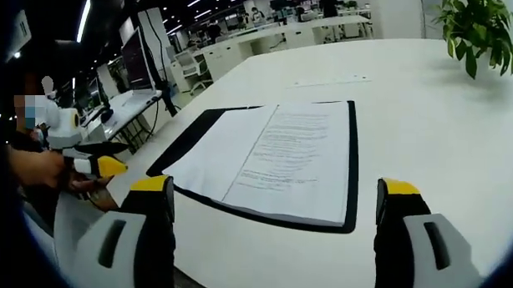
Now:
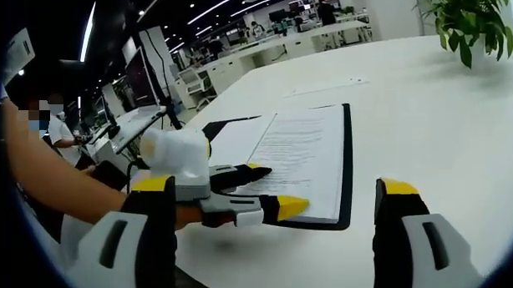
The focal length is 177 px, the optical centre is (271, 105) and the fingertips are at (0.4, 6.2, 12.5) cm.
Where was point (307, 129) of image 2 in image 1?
[311, 125]
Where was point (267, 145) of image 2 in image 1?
[269, 139]
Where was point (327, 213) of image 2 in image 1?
[334, 216]
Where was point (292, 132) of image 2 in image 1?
[295, 127]
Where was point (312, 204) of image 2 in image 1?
[318, 206]
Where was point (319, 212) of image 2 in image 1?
[325, 214]
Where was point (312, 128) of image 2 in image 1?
[317, 124]
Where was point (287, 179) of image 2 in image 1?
[292, 178]
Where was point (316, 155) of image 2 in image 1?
[321, 154]
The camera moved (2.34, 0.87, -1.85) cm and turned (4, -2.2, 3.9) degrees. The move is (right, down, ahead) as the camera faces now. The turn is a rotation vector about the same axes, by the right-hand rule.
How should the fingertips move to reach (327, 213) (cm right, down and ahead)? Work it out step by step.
In image 1: (334, 216)
Lens distortion: too large to triangulate
Estimated depth ≈ 18.6 cm
Right of the camera ≈ 7.1 cm
Down from the camera ≈ 13.7 cm
From the fingertips = (right, down, depth) - fingertips = (7.1, 13.7, 18.6) - (0.4, 6.2, 12.5) = (6.7, 7.5, 6.1) cm
Between the fingers? no
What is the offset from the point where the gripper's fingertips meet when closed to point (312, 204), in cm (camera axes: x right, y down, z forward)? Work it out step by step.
In image 1: (318, 206)
Lens distortion: too large to triangulate
Estimated depth ≈ 20.6 cm
Right of the camera ≈ 5.5 cm
Down from the camera ≈ 13.4 cm
From the fingertips = (right, down, depth) - fingertips = (5.5, 13.4, 20.6) - (0.4, 6.2, 12.5) = (5.1, 7.2, 8.1) cm
Between the fingers? no
